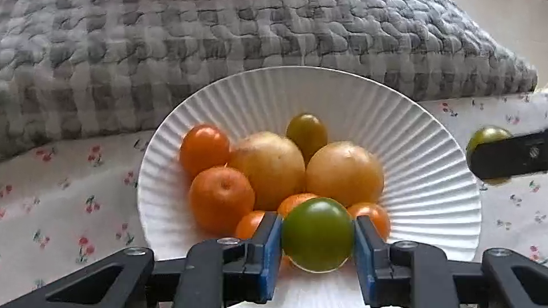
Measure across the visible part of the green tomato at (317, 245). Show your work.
Actual size ~ 2.7 cm
Edges: (317, 197), (317, 272)
Size in pixels = 272 - 197 = 75 px
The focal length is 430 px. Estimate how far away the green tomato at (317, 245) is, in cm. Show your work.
Distance from the camera = focal length * actual size / size in pixels = 430 * 2.7 / 75 = 15.5 cm
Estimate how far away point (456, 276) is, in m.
0.09
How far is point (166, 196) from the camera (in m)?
0.23
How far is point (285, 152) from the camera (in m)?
0.26
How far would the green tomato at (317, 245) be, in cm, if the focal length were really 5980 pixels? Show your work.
Distance from the camera = focal length * actual size / size in pixels = 5980 * 2.7 / 75 = 215.3 cm
